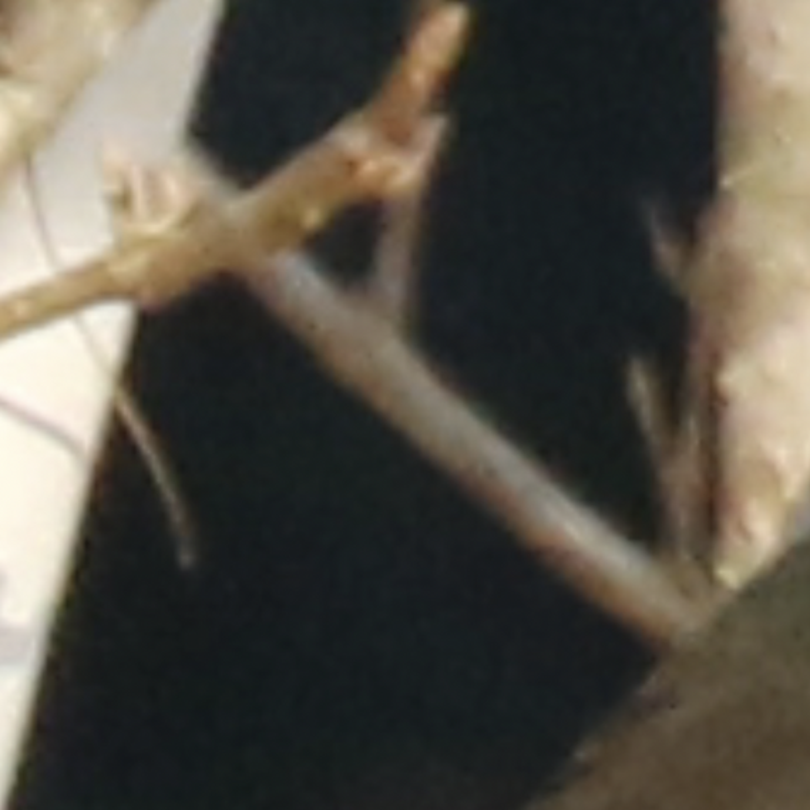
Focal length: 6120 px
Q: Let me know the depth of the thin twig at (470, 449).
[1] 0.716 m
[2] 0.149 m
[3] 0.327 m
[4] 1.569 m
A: 1
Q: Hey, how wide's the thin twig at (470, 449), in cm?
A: 0.8 cm
